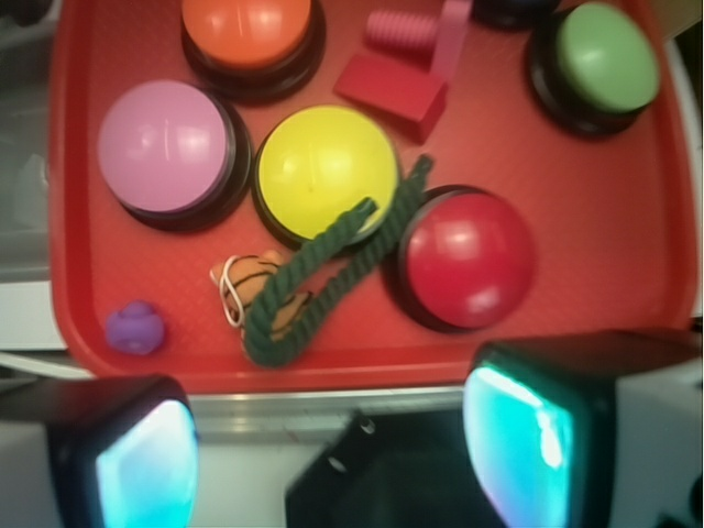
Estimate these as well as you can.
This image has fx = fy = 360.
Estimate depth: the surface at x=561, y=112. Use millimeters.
About 212 millimetres
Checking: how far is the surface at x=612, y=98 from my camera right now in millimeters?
About 195 millimetres
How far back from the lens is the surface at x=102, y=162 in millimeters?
About 181 millimetres
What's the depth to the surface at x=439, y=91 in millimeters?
About 196 millimetres
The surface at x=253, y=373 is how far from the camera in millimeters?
About 202 millimetres
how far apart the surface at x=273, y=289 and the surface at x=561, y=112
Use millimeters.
About 204 millimetres
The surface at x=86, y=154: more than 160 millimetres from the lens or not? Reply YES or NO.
YES
